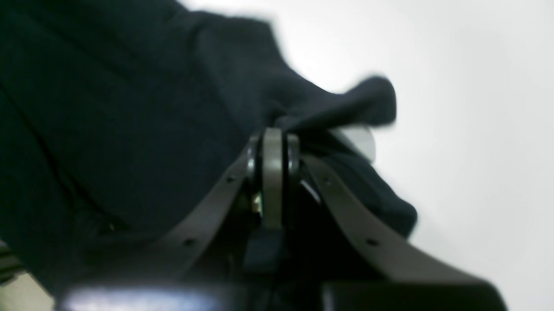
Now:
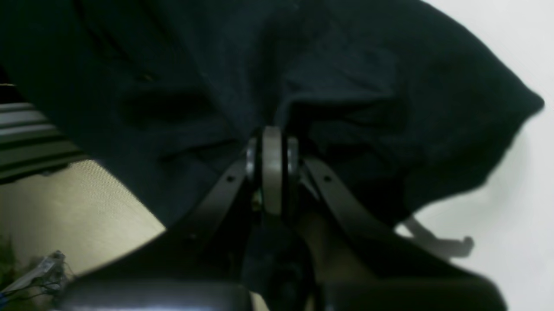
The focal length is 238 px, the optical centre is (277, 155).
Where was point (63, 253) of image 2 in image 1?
out of view
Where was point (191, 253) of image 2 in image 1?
on the gripper
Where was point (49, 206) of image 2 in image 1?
out of view
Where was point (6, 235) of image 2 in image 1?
out of view
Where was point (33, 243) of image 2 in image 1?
out of view
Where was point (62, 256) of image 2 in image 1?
out of view
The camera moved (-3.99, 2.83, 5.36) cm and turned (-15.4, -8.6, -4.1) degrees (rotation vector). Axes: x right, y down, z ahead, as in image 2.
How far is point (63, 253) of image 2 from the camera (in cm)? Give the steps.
Match in image 1: out of view, so can't triangulate
Depth ≈ 134.5 cm
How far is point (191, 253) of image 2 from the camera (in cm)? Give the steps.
Match in image 1: it moves with the camera, so can't triangulate
Depth ≈ 5.3 cm
